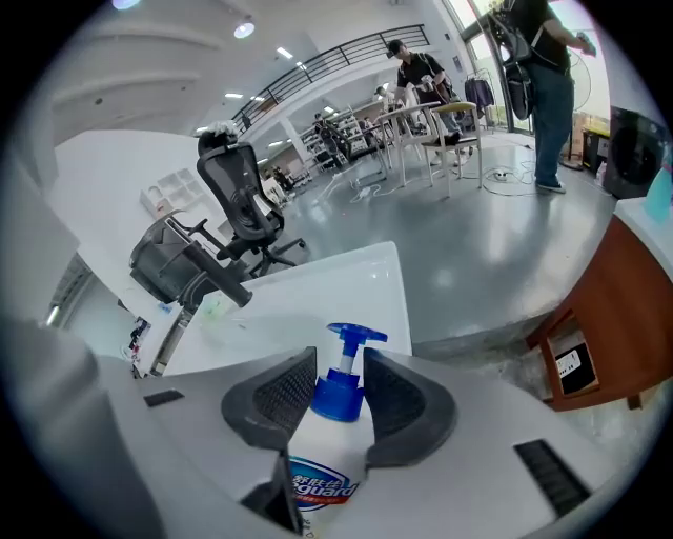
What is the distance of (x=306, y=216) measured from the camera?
87.77 inches

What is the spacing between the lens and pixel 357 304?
8.43 inches

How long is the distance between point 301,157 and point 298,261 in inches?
202.10

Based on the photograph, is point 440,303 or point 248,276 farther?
point 248,276

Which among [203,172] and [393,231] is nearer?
[203,172]

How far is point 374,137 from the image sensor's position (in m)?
1.56

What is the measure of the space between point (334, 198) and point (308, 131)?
4.31m

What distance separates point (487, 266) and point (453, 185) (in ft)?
3.34

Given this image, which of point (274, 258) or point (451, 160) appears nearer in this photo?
point (274, 258)

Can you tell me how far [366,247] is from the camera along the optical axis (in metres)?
0.27

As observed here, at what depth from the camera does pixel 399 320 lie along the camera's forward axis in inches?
6.94

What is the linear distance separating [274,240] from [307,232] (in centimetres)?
70.8

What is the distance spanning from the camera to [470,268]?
0.64m

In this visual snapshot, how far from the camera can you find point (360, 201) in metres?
1.74

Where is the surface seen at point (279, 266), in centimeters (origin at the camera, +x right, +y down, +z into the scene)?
(-55.6, -4.4, 141.5)

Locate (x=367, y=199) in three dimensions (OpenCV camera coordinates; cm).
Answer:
(31.9, -81.6, 169.0)

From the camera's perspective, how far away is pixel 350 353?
0.309 ft

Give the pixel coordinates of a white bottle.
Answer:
(324, 468)
